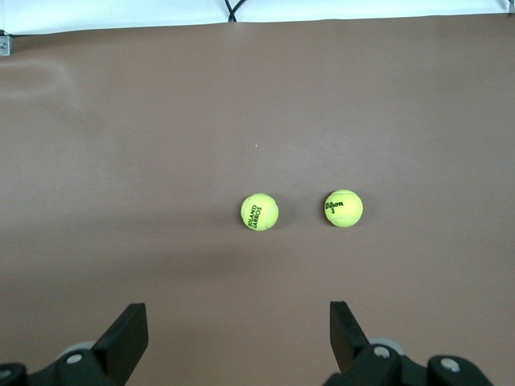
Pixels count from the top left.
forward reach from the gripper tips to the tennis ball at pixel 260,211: 37.9cm
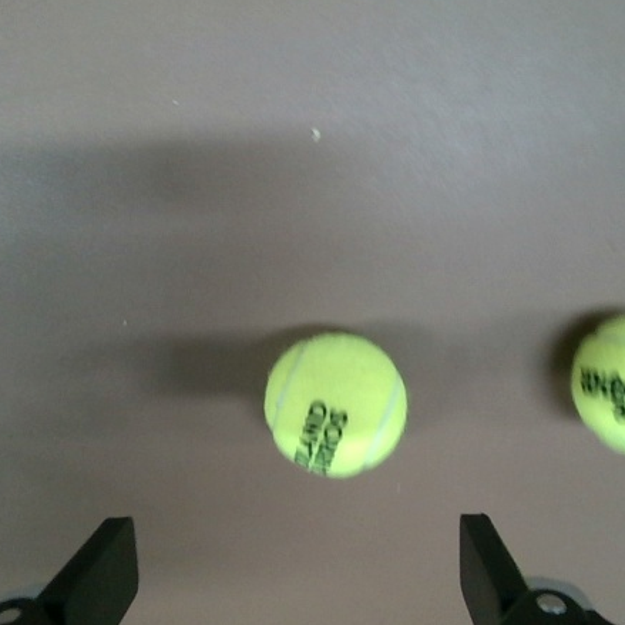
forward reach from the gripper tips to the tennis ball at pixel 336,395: 7.4cm
